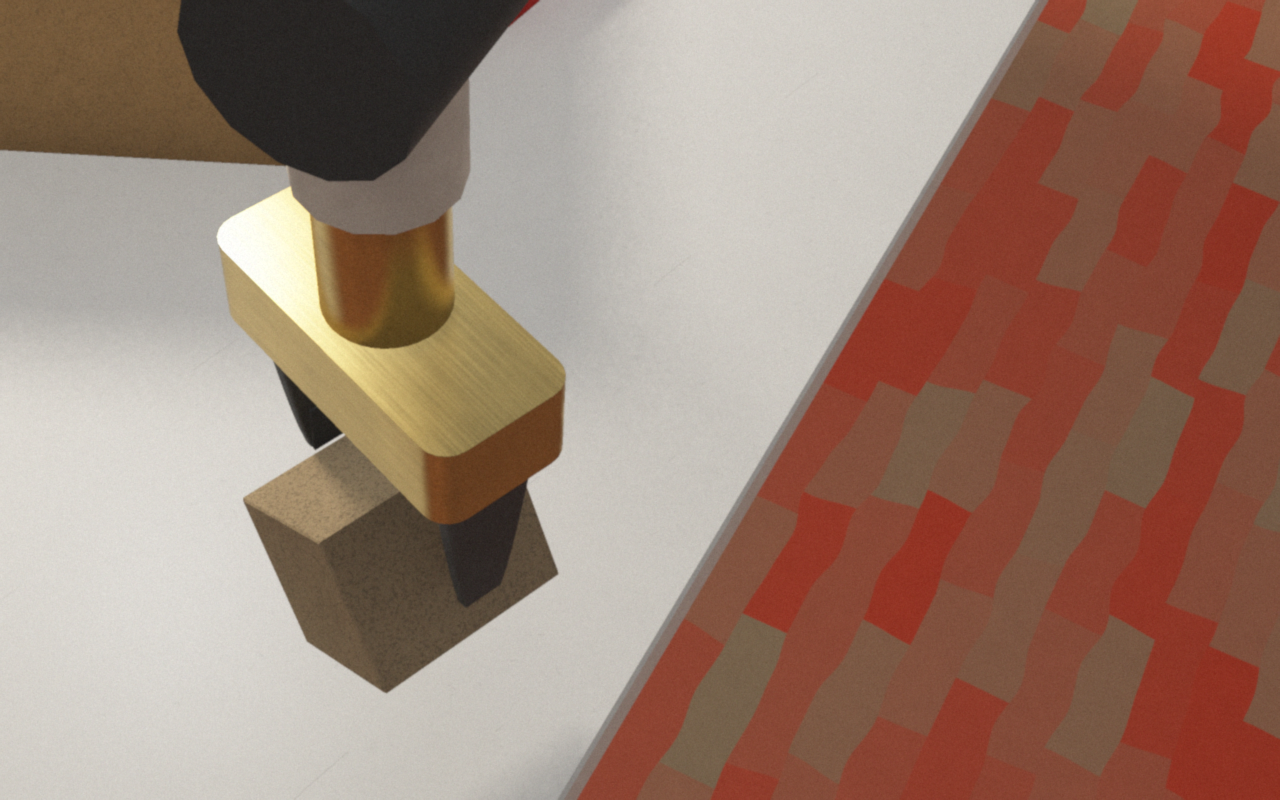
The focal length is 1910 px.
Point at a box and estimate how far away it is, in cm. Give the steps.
Location: (377, 566)
Edges: (340, 439), (462, 639)
Apparent size = √((462 - 340)² + (639 - 439)²) = 234 px
True size ≈ 9.4 cm
Depth = focal length · true size / apparent size = 1910 · 9.4 / 234 = 76.7 cm
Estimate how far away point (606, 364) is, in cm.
96.4
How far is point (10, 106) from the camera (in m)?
0.998
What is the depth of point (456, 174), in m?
0.585
